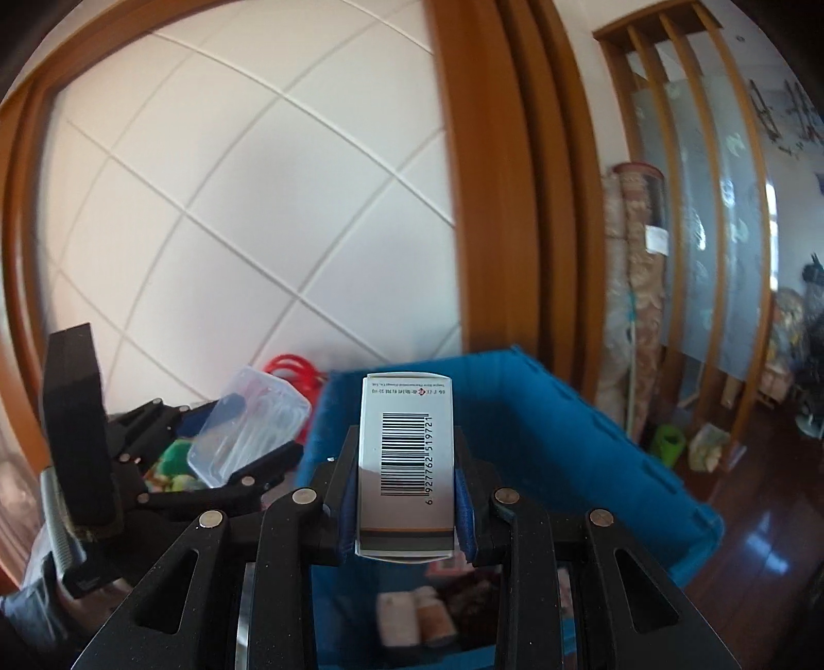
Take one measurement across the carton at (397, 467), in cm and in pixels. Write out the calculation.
True size ≈ 2.9 cm
Endpoints: (357, 467), (454, 469)
Size in pixels = √((454 - 357)² + (469 - 467)²) = 97 px
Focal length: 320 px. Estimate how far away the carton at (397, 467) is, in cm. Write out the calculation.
Depth = focal length × true size / size in pixels = 320 × 2.9 / 97 = 9.6 cm
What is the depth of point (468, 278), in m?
0.782
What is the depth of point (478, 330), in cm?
83.2
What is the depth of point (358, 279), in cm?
83.0
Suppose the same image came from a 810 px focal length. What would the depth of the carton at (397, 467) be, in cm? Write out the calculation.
Depth = focal length × true size / size in pixels = 810 × 2.9 / 97 = 24.2 cm
